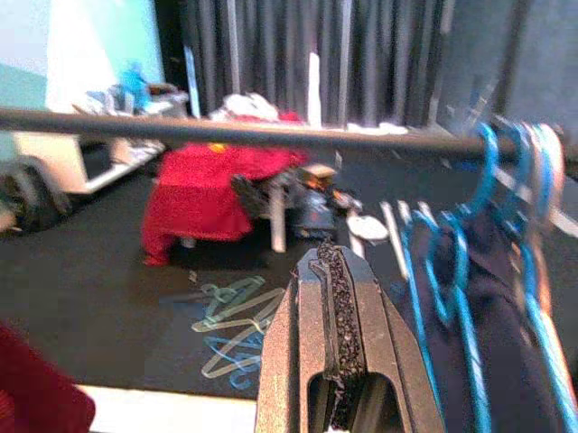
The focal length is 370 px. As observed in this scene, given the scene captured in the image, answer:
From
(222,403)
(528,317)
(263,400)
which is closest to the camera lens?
(263,400)

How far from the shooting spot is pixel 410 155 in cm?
26.0

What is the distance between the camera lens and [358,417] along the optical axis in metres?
0.07

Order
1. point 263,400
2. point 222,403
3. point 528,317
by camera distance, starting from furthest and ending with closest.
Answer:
point 222,403, point 528,317, point 263,400

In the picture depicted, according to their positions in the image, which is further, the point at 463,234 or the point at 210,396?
the point at 210,396

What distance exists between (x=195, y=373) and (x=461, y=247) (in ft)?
3.42

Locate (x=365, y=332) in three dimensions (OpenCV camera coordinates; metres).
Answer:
(0.015, 0.024, 0.073)

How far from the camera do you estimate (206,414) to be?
0.98 m

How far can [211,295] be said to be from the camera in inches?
55.11

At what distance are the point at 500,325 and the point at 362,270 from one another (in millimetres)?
152

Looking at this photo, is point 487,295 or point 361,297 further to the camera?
point 487,295

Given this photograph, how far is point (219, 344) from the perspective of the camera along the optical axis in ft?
3.87

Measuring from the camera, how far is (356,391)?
0.228 ft

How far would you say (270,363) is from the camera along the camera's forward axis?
73 mm

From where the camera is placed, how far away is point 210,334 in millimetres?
1222

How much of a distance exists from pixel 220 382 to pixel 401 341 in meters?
1.10

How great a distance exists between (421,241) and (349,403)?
213mm

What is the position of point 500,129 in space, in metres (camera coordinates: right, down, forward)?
(0.140, -0.055, 0.243)

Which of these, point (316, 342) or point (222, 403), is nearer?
point (316, 342)

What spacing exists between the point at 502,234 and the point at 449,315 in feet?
0.19

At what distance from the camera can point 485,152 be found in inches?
9.62

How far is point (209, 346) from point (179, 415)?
8.95 inches

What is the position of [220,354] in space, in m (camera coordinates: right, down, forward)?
(-0.213, 0.446, 1.143)
